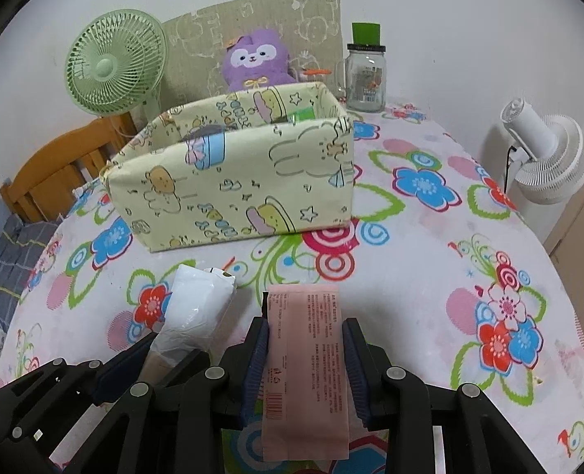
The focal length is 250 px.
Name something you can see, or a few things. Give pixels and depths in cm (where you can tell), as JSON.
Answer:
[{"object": "flat pink packet", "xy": [305, 350], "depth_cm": 10.9}, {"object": "white fan", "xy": [550, 153]}]

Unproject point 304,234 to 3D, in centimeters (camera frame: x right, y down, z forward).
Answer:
(1.1, -0.2, 21.7)

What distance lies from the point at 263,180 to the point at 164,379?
13.7cm

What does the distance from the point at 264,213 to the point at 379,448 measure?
0.178 meters

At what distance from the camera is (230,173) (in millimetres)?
165

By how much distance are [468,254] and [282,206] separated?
16.3 cm

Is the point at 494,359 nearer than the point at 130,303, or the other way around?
the point at 494,359

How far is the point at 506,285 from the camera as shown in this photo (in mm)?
151

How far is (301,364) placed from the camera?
4.10 inches

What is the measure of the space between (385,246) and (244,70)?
42.6 cm

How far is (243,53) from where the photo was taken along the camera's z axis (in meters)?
0.404

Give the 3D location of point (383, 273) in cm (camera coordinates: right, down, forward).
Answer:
(6.8, 2.6, 17.9)

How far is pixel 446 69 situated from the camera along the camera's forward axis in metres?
0.445

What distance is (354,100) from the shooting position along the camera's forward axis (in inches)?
16.87

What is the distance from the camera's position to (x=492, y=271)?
16.3cm

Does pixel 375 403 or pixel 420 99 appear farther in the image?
pixel 420 99

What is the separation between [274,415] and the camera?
90 millimetres

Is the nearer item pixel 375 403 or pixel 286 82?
pixel 375 403
